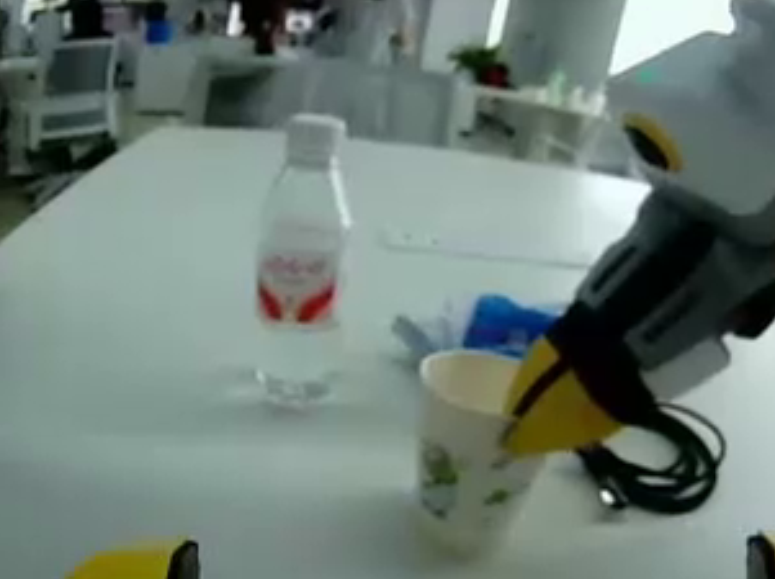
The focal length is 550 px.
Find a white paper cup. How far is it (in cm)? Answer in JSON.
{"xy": [469, 485], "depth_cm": 23.6}
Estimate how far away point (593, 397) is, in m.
0.208
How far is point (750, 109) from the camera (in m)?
0.151
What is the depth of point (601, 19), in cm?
426.2
